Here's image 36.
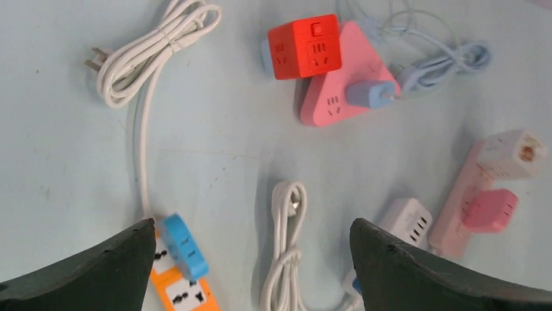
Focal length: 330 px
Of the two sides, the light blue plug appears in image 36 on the right.
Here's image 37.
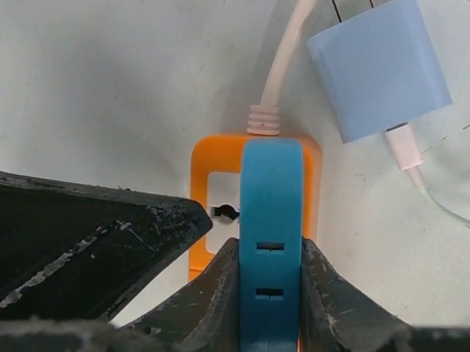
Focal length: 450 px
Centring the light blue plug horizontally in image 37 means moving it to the left.
